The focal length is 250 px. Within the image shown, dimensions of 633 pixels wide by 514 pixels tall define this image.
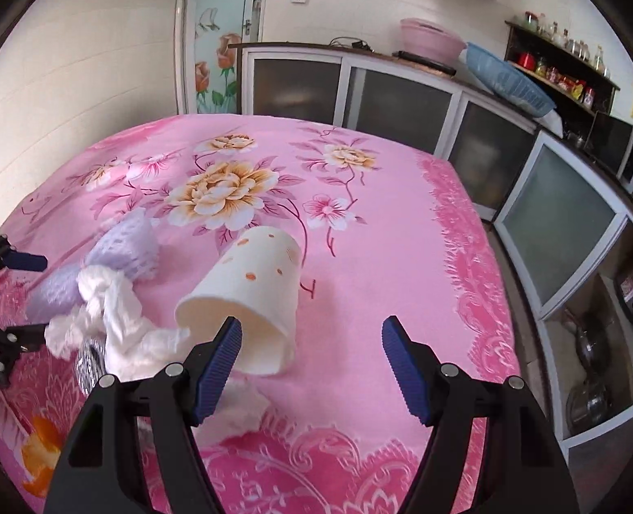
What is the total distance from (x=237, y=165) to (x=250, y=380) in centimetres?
28.1

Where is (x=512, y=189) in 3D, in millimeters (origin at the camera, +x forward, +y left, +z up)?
(940, -992, 338)

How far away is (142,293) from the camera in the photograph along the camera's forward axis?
17.5 cm

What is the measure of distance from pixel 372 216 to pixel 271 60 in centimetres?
93.0

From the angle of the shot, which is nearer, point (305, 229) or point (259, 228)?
point (259, 228)

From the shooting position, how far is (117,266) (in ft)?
0.51

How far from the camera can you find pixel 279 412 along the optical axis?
5.34 inches

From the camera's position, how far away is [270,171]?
1.050 feet

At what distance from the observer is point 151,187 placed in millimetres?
275

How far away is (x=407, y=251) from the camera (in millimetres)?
250

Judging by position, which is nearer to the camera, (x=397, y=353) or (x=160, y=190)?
(x=397, y=353)

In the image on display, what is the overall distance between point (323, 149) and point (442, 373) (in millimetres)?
383

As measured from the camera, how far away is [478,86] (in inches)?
31.78

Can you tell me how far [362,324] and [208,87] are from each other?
7.050 feet

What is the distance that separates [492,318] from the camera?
200mm

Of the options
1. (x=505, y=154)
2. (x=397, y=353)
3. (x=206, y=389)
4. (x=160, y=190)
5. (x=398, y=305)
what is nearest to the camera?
(x=206, y=389)

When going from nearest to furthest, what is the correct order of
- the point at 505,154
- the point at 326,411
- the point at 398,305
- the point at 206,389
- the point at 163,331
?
1. the point at 206,389
2. the point at 163,331
3. the point at 326,411
4. the point at 398,305
5. the point at 505,154

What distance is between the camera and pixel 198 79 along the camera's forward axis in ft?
4.64

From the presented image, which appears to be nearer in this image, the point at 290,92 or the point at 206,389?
the point at 206,389

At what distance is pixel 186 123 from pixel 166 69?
1.45 m

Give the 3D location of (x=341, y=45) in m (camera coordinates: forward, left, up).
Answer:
(1.029, -0.148, 1.185)

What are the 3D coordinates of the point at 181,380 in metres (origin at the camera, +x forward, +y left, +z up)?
(0.067, 0.044, -0.041)

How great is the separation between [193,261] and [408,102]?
100.6 centimetres
